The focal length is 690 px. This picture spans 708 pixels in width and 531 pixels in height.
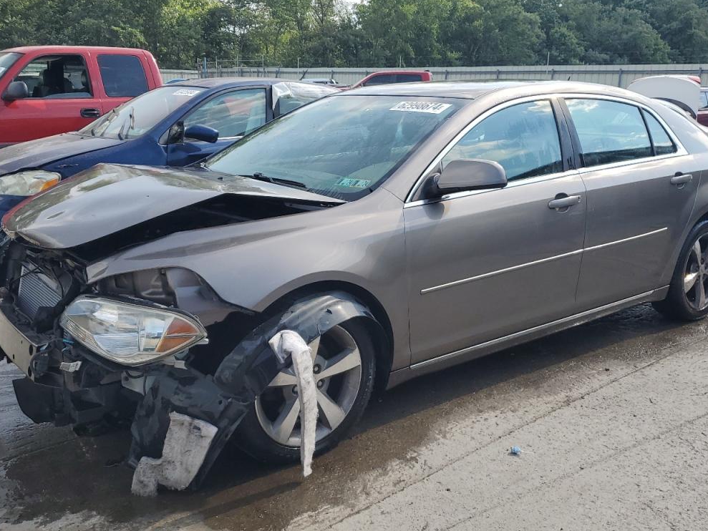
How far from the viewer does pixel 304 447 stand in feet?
9.03

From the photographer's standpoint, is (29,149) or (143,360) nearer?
(143,360)

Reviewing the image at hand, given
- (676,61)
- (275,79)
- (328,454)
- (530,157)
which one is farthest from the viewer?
(676,61)

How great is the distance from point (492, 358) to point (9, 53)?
7838mm

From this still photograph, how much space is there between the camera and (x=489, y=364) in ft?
13.9

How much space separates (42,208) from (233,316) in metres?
1.06

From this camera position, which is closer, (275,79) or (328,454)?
(328,454)

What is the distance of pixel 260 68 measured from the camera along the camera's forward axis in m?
32.2

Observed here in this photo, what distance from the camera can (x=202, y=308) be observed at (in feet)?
8.84

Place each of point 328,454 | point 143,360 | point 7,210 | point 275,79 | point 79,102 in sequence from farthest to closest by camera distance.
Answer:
point 79,102
point 275,79
point 7,210
point 328,454
point 143,360

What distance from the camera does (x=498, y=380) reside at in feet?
13.1

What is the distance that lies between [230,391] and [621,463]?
1.79m

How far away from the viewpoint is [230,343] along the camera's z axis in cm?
287

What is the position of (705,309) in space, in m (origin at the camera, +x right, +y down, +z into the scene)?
(2.55, 0.32, 4.94)

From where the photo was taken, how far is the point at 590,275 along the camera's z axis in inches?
159

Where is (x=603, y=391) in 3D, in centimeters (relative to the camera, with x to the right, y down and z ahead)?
(140, 71, 385)

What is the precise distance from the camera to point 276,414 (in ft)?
9.77

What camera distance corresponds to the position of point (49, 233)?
282 cm

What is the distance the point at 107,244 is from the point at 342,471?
139 cm

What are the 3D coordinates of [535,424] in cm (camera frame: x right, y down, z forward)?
(92, 80, 347)

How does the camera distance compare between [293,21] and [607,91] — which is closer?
[607,91]

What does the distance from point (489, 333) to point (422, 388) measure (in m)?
0.54

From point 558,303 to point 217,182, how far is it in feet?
6.64
